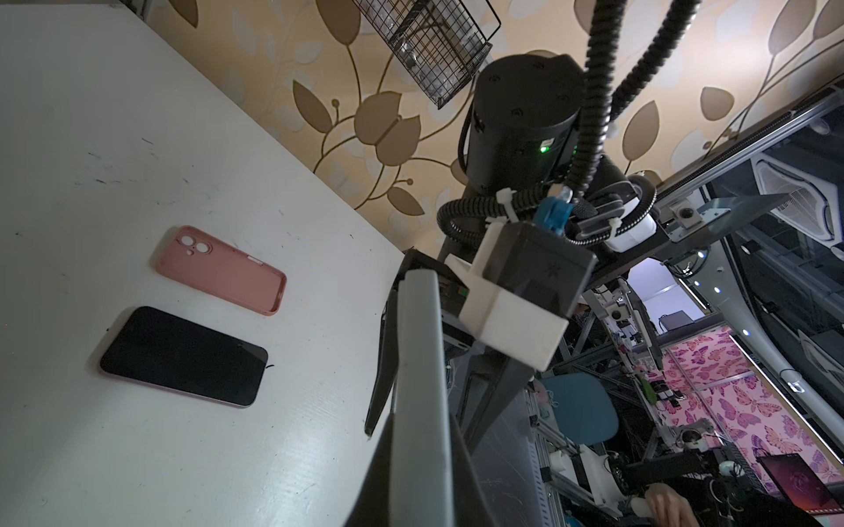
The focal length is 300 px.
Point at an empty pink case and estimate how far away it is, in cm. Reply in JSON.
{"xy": [224, 268], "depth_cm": 41.0}
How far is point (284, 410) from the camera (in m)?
0.379
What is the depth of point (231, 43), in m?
0.598
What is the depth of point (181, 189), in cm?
42.5
